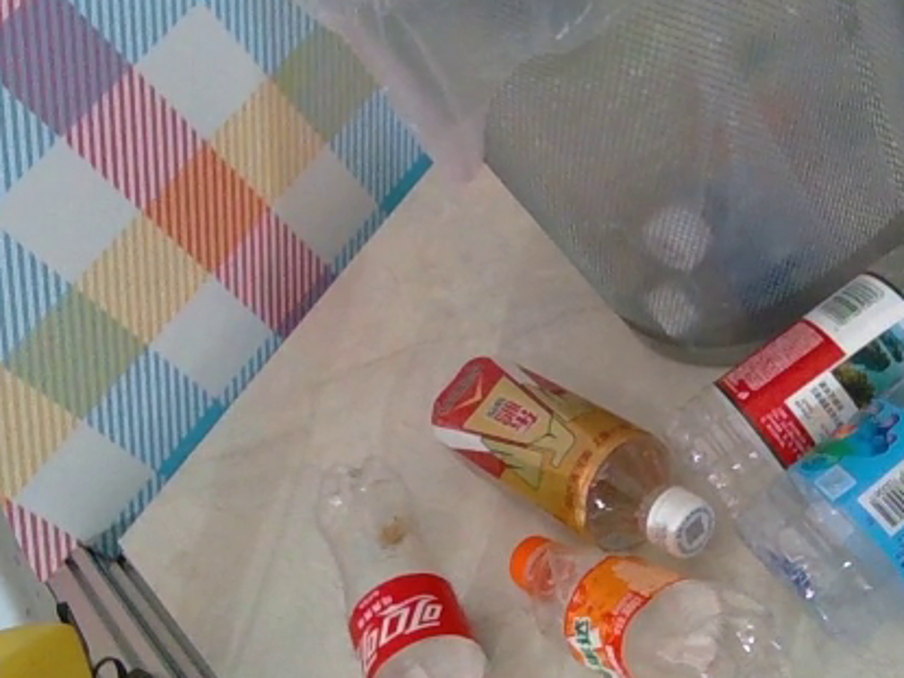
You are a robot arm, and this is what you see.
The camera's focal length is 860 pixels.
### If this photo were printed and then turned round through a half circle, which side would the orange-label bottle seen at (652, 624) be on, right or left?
Left.

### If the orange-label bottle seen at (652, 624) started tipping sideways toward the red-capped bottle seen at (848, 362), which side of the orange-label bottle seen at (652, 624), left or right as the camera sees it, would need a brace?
Right.

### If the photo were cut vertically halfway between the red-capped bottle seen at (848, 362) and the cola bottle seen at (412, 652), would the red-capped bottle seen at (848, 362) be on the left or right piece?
Right.

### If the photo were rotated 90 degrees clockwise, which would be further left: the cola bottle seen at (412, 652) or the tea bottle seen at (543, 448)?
The cola bottle.

